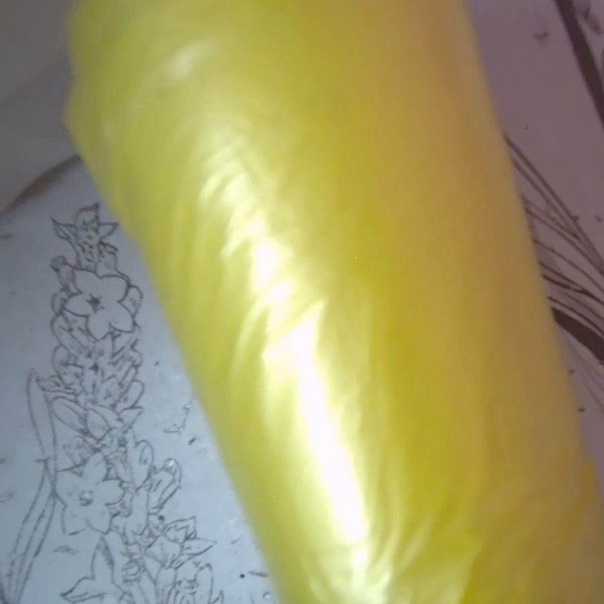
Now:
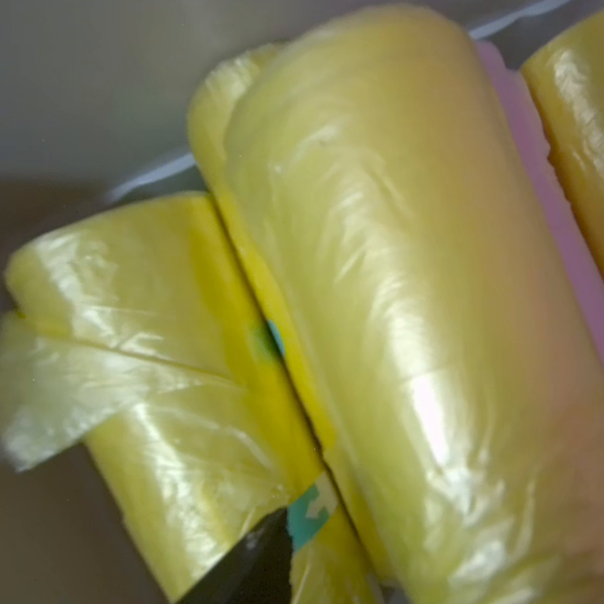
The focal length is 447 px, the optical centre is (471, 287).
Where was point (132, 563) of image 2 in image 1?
out of view
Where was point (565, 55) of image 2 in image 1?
out of view
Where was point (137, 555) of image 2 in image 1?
out of view
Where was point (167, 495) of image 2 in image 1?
out of view
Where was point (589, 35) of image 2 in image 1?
out of view
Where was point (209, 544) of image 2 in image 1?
out of view
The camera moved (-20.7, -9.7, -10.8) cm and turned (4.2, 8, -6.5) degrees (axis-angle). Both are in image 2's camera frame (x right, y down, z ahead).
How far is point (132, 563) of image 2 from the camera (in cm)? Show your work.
In image 1: out of view, so can't triangulate
Depth by eye ~ 14.7 cm
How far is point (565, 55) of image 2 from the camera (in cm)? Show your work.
In image 1: out of view, so can't triangulate
Depth by eye ~ 13.8 cm
